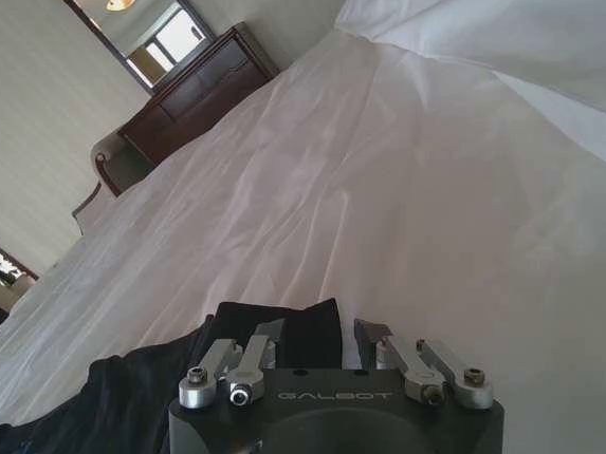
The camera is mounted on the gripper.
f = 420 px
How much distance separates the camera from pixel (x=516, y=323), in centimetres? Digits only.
16.9
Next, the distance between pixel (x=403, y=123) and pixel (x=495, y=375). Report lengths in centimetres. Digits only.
30.4
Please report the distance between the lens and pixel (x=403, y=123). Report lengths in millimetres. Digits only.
415
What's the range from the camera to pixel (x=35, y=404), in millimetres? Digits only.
473
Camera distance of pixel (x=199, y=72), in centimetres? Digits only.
278.4
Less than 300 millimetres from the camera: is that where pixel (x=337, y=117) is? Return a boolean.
False
